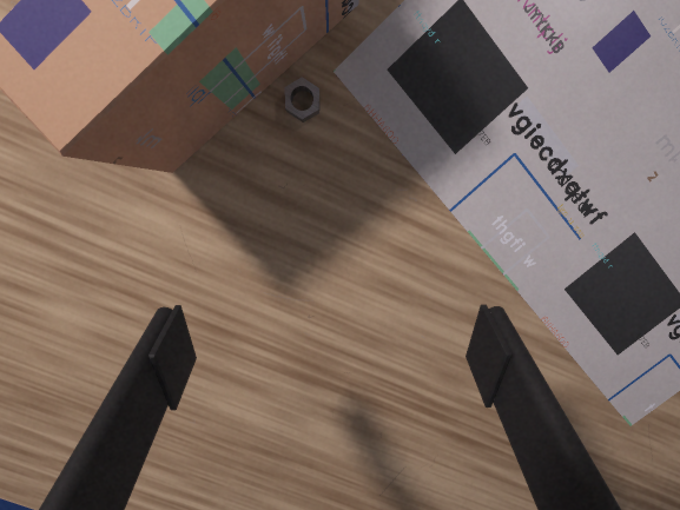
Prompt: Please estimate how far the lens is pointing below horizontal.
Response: 81°

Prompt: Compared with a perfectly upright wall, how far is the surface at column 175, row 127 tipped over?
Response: 0°

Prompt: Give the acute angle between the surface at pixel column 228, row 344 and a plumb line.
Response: 90°

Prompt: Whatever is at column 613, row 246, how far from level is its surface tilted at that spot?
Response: 0°

